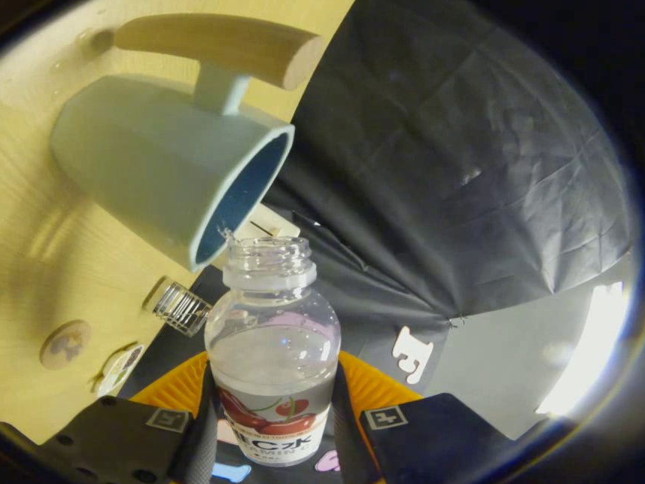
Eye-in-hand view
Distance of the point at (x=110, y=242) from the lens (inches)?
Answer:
about 5.6 inches
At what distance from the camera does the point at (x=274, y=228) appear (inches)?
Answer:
about 19.5 inches
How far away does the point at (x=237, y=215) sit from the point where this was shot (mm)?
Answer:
about 117 millimetres
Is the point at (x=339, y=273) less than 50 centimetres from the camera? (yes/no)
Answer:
no
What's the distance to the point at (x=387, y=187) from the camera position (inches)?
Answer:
about 36.1 inches
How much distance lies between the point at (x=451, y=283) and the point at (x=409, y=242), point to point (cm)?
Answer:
about 40.1 centimetres
